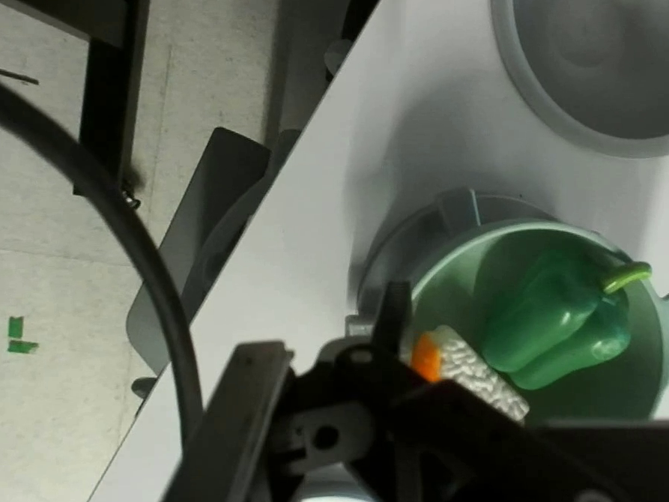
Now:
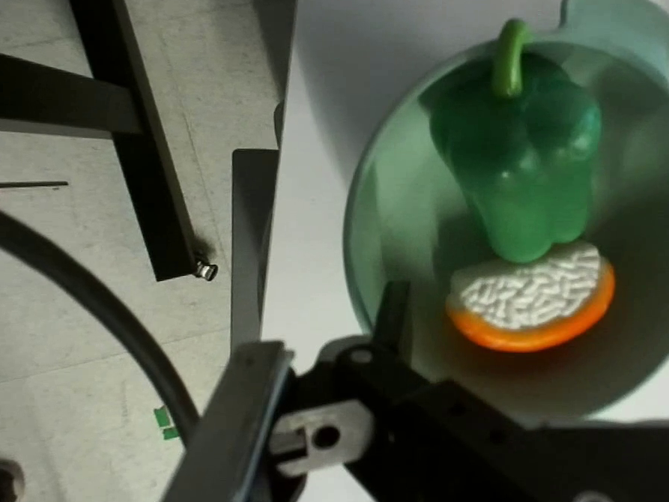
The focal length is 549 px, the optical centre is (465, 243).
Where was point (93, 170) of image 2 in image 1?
[55, 60]
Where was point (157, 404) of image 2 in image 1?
[17, 312]
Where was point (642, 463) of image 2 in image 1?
on the gripper
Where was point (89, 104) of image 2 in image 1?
[83, 3]
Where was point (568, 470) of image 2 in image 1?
on the gripper
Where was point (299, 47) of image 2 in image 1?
[324, 107]
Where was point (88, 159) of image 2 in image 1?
[54, 48]
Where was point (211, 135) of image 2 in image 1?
[188, 78]
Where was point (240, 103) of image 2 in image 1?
[231, 61]
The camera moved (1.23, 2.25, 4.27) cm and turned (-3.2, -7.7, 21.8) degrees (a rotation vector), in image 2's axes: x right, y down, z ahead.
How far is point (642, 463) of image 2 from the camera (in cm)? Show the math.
Same point in image 1: it moves with the camera, so can't triangulate
Estimated depth ≈ 8.7 cm
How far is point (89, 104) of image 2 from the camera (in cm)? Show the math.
Same point in image 1: (83, 3)
Lens distortion: small
Corrected for the turn = (83, 3) rotated by (3.2, 7.7, -21.8) degrees = (116, 126)
Parallax in x = 116 - 89 = 27 px
Pixels from centre = 116 - 465 = -349 px
Depth = (focal length * move right - pixels from centre * move ahead) / parallax = (549 * 1.23 - (-349) * 4.27) / 27 = (675.27 - (-1490.23)) / 27 = 2165.5 / 27 = 80.2 cm
